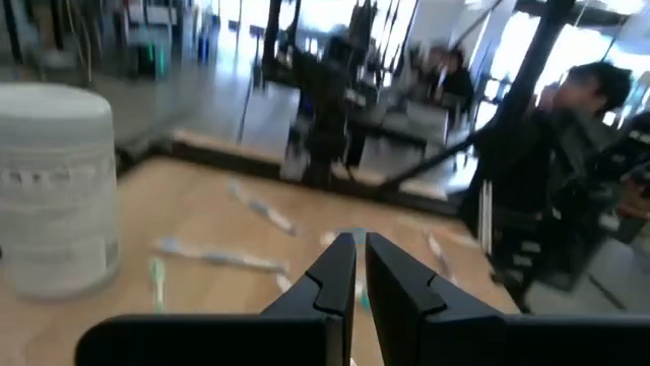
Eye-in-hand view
Query: Determine whether the green brush at (156, 264) is within 80 cm of the end-effector fingertips.
a) No
b) Yes
Result: b
